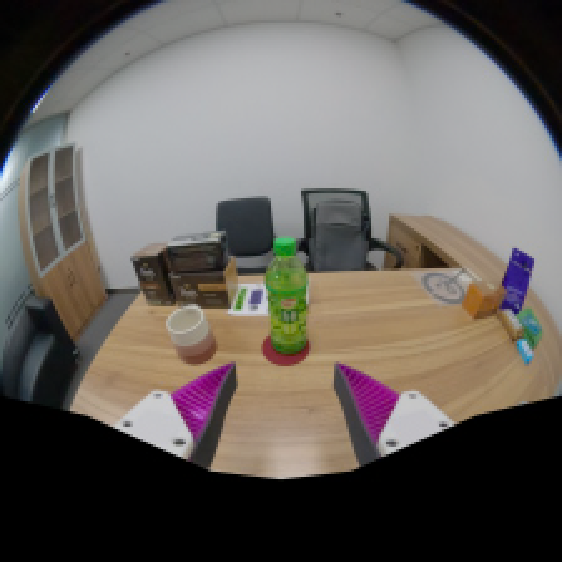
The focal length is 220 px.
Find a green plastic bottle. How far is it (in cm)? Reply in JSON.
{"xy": [289, 294], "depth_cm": 31.4}
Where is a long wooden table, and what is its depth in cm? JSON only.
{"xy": [377, 352], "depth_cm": 36.4}
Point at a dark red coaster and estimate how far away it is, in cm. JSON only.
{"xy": [287, 355], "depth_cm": 37.7}
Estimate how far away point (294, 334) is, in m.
0.354
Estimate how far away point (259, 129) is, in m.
1.279
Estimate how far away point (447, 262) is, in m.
0.713
